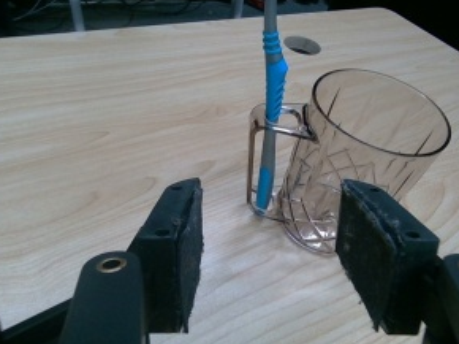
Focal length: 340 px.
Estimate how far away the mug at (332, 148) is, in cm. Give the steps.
Actual size ~ 12.6 cm
Endpoints: (255, 212), (409, 85)
Size in the image = sqrt((409 - 255)**2 + (212 - 85)**2) = 200 px
Depth = focal length * actual size / size in the image = 340 * 12.6 / 200 = 21.4 cm
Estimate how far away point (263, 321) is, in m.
0.201
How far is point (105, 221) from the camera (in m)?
0.229
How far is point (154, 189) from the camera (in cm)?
25.3
